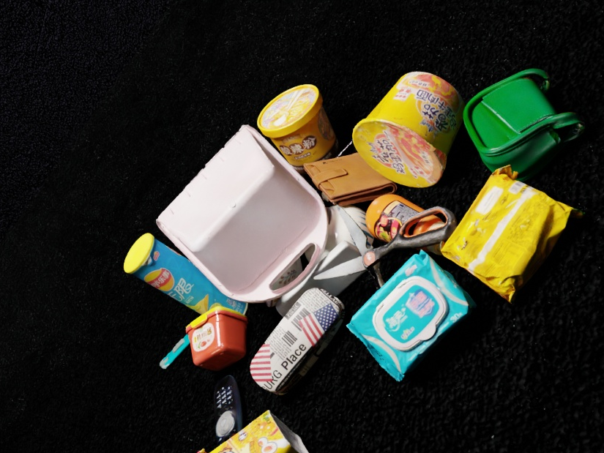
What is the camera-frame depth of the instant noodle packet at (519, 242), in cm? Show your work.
Opposite edges: (539, 190), (476, 278)
Actual span parallel to the image plane ≈ 12.2 cm
Span in pixels = √((539 − 476)² + (278 − 190)²) = 108 px
Focal length ≈ 670 px
Depth = focal length × actual span ÷ span in pixels = 670 × 12.2 ÷ 108 = 75.7 cm
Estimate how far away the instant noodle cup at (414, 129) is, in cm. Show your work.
Opposite edges: (455, 89), (378, 172)
Actual span parallel to the image plane ≈ 15.9 cm
Span in pixels = √((455 − 378)² + (172 − 89)²) = 113 px
Depth = focal length × actual span ÷ span in pixels = 670 × 15.9 ÷ 113 = 94.3 cm
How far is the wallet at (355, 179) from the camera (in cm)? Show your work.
Opposite edges: (304, 165), (396, 188)
Actual span parallel to the image plane ≈ 14.7 cm
Span in pixels = √((396 − 304)² + (188 − 165)²) = 95 px
Depth = focal length × actual span ÷ span in pixels = 670 × 14.7 ÷ 95 = 103.7 cm
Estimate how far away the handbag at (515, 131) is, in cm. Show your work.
Opposite edges: (469, 137), (548, 78)
Actual span parallel to the image plane ≈ 12.3 cm
Span in pixels = √((548 − 469)² + (137 − 78)²) = 99 px
Depth = focal length × actual span ÷ span in pixels = 670 × 12.3 ÷ 99 = 83.2 cm
